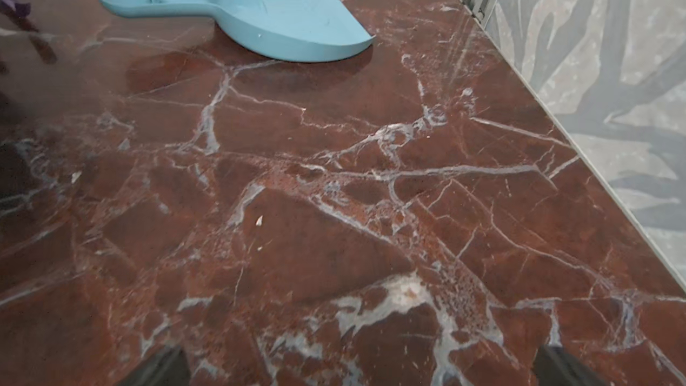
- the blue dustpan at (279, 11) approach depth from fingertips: 11.3 inches
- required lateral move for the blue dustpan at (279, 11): Left
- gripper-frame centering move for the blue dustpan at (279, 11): Left by 3.1 inches, then up by 1.8 inches
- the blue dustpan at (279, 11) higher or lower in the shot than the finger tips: Higher
